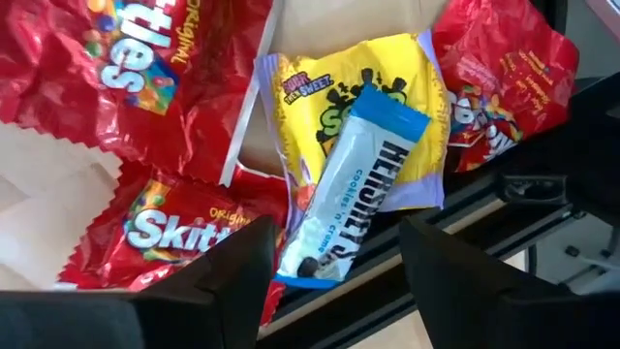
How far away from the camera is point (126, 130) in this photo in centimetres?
10.7

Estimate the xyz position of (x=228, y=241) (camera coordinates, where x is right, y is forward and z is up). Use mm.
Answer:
(-22, 81, -17)

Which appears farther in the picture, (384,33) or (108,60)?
(384,33)

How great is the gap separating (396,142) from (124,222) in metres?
0.113

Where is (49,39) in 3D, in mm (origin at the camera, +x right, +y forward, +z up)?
(-78, 92, 41)

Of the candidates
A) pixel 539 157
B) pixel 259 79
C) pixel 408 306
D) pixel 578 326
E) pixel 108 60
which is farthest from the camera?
pixel 408 306

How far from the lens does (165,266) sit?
0.412 feet

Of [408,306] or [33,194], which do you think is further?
[408,306]

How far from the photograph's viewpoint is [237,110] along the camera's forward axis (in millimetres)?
119

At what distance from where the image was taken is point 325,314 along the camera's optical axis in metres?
0.174

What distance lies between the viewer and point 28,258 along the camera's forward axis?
12.7 centimetres

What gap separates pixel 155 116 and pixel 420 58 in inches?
4.10

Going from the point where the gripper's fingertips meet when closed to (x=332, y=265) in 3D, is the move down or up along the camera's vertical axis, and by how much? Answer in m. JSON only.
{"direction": "down", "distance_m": 0.023}

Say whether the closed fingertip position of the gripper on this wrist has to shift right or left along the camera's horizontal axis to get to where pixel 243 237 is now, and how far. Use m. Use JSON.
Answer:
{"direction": "left", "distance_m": 0.028}

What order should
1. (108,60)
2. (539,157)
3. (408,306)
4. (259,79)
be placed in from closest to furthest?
(108,60), (259,79), (539,157), (408,306)

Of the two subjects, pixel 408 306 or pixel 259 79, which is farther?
pixel 408 306

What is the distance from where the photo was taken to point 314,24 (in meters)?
0.119

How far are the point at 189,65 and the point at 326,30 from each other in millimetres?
53

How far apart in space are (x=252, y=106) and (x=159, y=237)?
64 mm

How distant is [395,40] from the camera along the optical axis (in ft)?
0.404

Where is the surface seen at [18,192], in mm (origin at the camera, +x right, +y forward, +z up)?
(-108, 114, -6)

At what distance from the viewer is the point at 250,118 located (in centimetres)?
12.6

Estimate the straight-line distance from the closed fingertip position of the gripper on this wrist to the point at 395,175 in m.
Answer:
0.045

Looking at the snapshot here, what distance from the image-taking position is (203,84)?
0.112m

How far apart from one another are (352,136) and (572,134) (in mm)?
101

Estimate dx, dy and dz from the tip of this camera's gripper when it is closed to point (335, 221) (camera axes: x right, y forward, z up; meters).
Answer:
(0.001, 0.031, -0.001)

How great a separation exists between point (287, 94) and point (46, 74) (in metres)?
0.077
